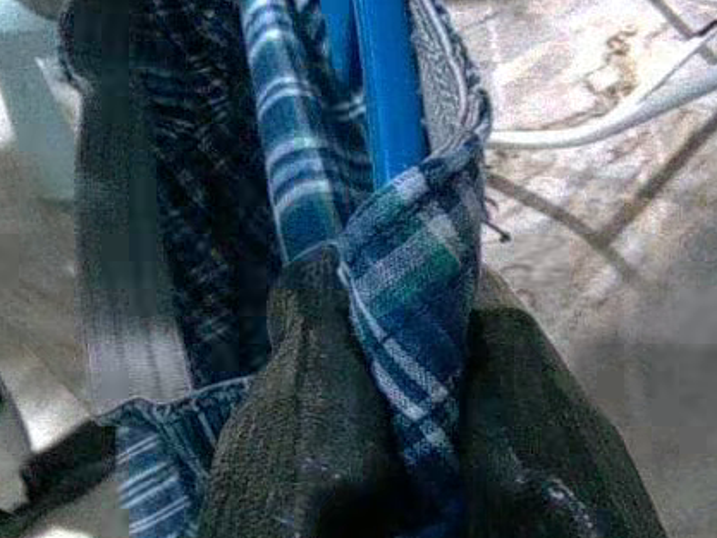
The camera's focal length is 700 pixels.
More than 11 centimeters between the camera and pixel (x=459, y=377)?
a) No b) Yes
a
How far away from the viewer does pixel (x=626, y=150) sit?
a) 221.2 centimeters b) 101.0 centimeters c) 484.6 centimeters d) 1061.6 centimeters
b
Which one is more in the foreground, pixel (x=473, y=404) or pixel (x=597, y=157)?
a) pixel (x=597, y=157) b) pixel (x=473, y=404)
b
